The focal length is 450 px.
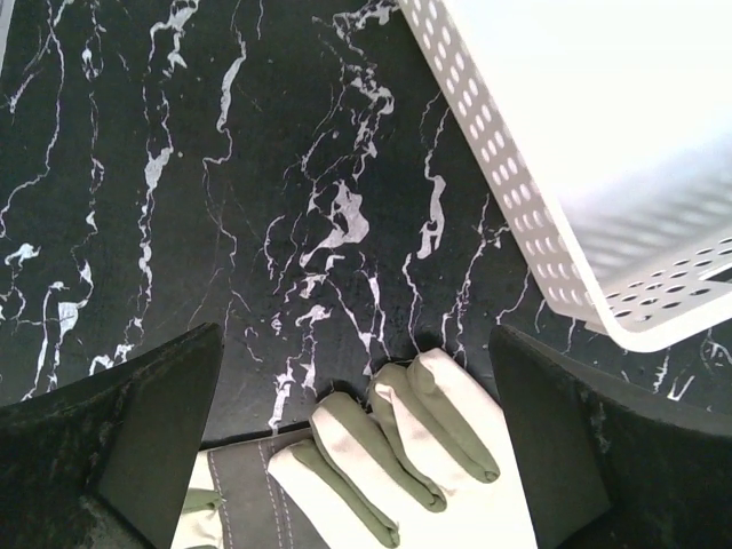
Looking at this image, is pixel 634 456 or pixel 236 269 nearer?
pixel 634 456

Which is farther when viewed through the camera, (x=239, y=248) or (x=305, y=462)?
(x=239, y=248)

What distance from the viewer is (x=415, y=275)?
0.281 meters

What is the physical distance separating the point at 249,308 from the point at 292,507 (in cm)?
12.6

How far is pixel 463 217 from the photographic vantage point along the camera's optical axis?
0.920 feet

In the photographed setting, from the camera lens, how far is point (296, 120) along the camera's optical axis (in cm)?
28.1

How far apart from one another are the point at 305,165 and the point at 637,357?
241 millimetres

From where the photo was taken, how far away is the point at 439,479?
0.257 meters

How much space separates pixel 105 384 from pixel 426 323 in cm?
21.2

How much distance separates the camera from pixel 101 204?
11.15 inches

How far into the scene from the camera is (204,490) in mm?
274

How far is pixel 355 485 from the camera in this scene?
0.255 m

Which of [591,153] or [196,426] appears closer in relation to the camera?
[196,426]

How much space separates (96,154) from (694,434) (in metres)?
0.323

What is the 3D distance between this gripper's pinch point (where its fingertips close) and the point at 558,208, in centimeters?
11.3

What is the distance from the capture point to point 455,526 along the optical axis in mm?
257

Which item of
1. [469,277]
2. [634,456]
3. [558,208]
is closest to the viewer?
[634,456]

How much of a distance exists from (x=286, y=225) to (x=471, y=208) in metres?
0.116

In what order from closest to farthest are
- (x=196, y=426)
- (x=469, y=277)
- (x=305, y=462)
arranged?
(x=196, y=426) < (x=305, y=462) < (x=469, y=277)

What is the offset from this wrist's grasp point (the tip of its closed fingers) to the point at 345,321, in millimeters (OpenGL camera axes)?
(-6, -9, -132)

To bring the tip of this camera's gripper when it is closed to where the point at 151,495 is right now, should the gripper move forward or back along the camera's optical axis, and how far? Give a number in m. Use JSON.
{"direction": "back", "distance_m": 0.049}

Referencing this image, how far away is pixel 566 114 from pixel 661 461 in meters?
0.258

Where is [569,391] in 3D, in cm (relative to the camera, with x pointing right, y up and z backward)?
(4.5, -2.4, -9.4)

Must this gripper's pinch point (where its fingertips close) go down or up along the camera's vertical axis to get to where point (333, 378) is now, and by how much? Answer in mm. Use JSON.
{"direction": "down", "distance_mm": 44}

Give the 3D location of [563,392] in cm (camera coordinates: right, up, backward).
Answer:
(4.5, -2.5, -9.7)

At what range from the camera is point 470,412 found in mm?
262

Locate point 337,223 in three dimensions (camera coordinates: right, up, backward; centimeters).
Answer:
(-1.2, 3.4, -28.1)
